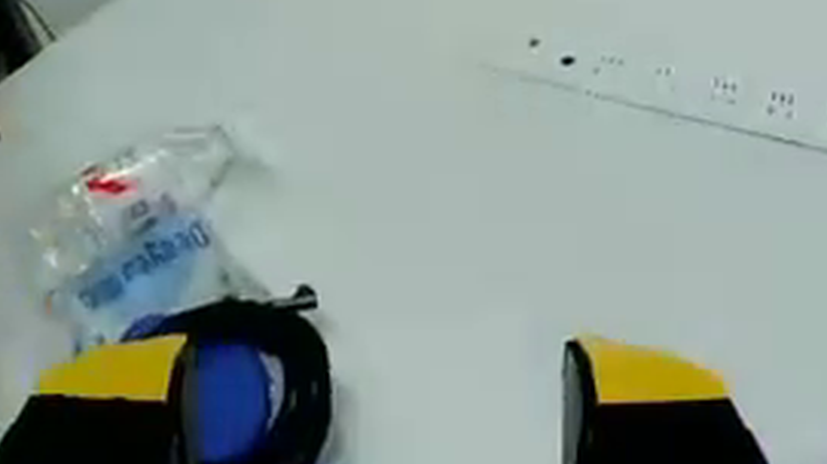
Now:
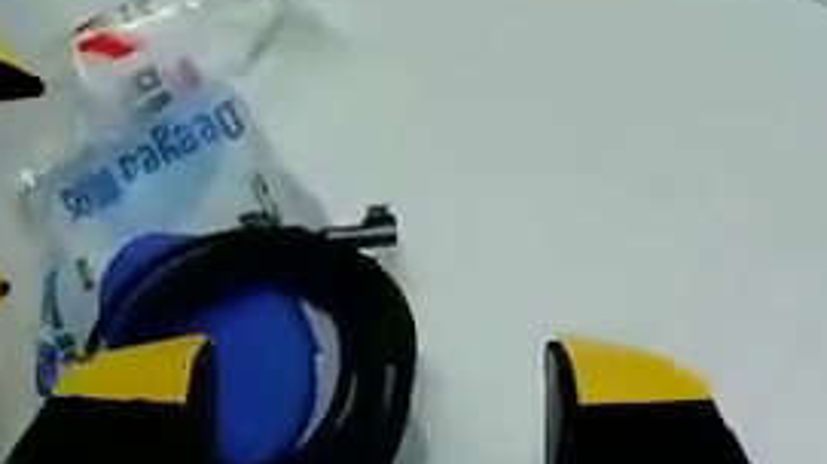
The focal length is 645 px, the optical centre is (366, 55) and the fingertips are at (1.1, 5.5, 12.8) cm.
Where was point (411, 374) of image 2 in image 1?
[328, 388]
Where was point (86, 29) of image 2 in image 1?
[89, 173]
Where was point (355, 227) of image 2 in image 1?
[290, 298]
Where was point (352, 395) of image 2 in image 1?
[293, 404]
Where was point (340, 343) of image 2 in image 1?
[284, 375]
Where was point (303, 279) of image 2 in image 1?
[256, 334]
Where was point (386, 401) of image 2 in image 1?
[312, 403]
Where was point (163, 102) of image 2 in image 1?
[151, 224]
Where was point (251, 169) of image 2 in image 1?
[218, 268]
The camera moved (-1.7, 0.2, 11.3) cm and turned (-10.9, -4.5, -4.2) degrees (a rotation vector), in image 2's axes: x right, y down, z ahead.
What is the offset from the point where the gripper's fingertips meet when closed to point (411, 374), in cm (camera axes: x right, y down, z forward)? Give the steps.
Same point in image 1: (328, 388)
Lens distortion: too large to triangulate
Estimated depth ≈ 16.6 cm
Right of the camera ≈ 1.3 cm
Down from the camera ≈ 9.0 cm
From the fingertips = (right, down, depth) − fingertips = (1.3, 9.0, 16.6) − (1.1, 5.5, 12.8) = (0.2, 3.5, 3.8) cm
Would the fingertips close on that exact spot? no
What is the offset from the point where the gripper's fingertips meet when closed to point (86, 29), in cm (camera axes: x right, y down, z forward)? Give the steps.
Same point in image 1: (89, 173)
Lens distortion: too large to triangulate
Estimated depth ≈ 26.9 cm
Right of the camera ≈ -12.5 cm
Down from the camera ≈ -1.2 cm
From the fingertips = (right, down, depth) − fingertips = (-12.5, -1.2, 26.9) − (1.1, 5.5, 12.8) = (-13.6, -6.7, 14.1) cm
Would the fingertips close on that exact spot? no
